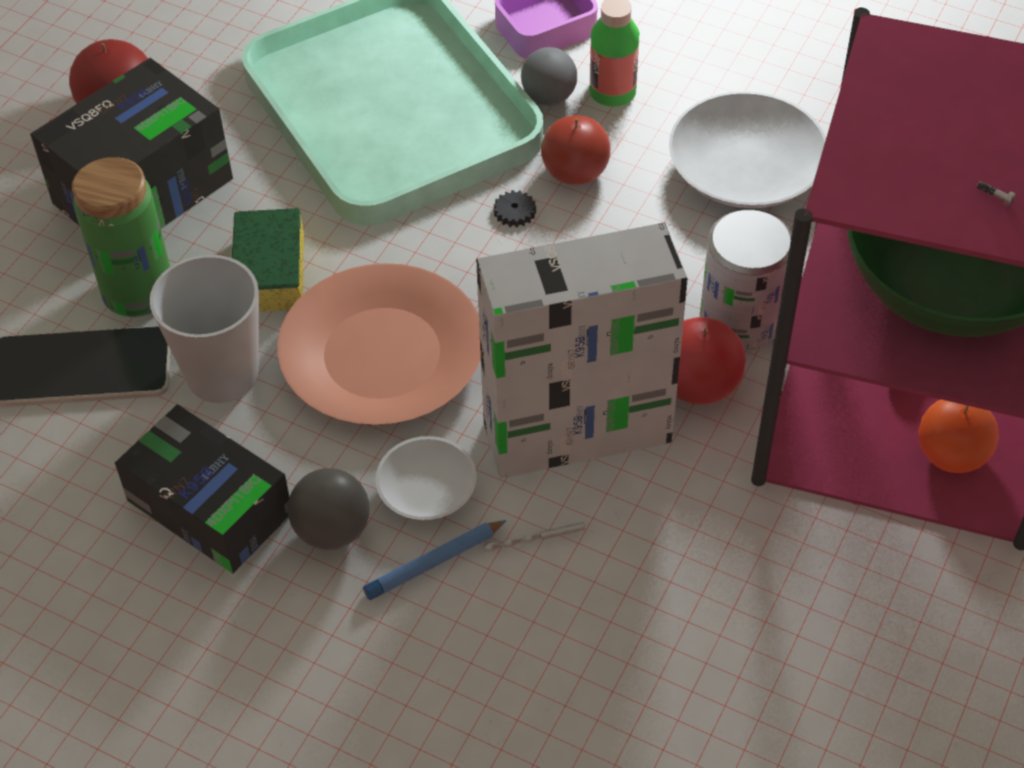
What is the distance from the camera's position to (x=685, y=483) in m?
1.492

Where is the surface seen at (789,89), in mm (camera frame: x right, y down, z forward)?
(280, -297, 1781)

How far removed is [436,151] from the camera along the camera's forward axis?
173.0 cm

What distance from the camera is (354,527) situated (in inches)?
55.96

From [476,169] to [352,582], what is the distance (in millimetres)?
457

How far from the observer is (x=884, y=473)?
148.9 cm

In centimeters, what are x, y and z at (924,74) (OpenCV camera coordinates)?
(30.7, -23.1, 131.7)

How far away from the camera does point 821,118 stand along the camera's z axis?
5.758ft

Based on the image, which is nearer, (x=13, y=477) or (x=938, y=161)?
(x=938, y=161)

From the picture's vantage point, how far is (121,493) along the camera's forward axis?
1.494m

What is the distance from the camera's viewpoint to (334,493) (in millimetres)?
1412

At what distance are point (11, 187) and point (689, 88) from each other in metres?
0.677

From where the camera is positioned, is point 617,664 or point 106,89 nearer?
point 617,664

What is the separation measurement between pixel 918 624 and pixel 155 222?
2.399 feet

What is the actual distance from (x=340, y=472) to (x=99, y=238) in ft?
1.005

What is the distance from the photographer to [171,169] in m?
1.639

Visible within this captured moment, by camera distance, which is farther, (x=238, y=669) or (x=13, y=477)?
(x=13, y=477)
